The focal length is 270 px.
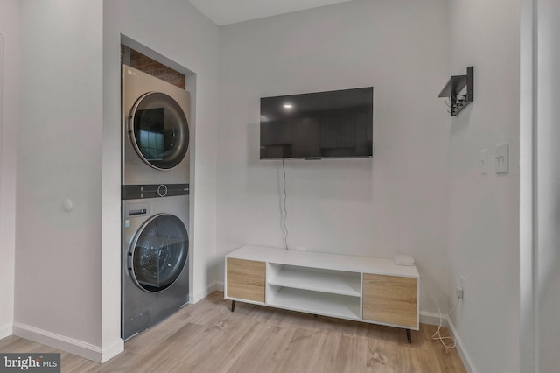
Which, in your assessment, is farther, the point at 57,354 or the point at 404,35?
the point at 404,35

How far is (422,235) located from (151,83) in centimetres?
250

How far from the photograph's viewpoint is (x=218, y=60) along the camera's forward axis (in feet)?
9.51

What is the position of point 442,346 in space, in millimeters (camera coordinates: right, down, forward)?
(1169, 1150, 1936)

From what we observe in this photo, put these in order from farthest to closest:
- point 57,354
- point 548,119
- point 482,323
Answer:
point 57,354 > point 482,323 > point 548,119

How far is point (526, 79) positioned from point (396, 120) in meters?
1.27

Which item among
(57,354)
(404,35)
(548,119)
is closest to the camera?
(548,119)

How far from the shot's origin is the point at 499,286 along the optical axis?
1235mm

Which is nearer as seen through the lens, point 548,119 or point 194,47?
point 548,119

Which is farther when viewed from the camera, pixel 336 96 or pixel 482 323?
pixel 336 96

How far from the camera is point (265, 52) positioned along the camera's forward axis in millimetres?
2715

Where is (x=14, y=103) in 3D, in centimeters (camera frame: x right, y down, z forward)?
(-201, -62, 203)

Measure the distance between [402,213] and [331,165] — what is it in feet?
2.42

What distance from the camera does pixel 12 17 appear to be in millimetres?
2008

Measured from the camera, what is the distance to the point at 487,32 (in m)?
1.38

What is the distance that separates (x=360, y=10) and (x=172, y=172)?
2.21m

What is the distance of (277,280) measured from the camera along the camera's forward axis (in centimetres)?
230

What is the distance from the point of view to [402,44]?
2.28m

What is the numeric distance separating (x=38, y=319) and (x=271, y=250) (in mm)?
1819

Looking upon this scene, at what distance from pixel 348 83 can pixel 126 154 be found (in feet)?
6.33

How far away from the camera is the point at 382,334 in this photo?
2.09 metres

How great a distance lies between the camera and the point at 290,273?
2455mm

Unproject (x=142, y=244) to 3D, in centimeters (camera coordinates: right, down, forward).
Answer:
(-104, 44, 204)
